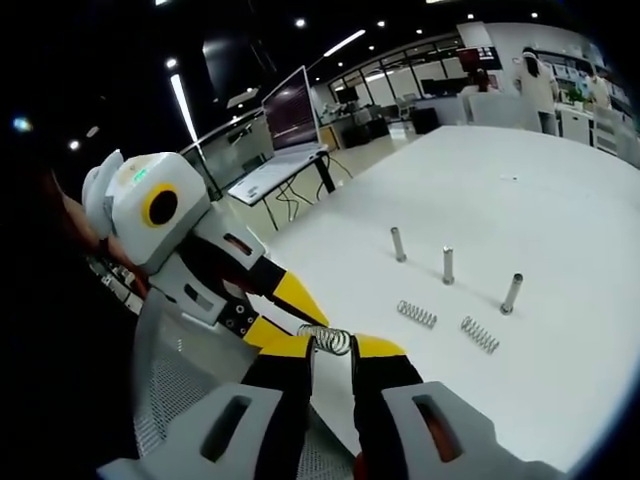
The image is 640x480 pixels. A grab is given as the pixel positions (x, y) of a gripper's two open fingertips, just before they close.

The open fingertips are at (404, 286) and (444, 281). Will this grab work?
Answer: No

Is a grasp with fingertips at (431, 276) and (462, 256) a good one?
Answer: Yes

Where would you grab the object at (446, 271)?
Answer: [[438, 274], [457, 259]]

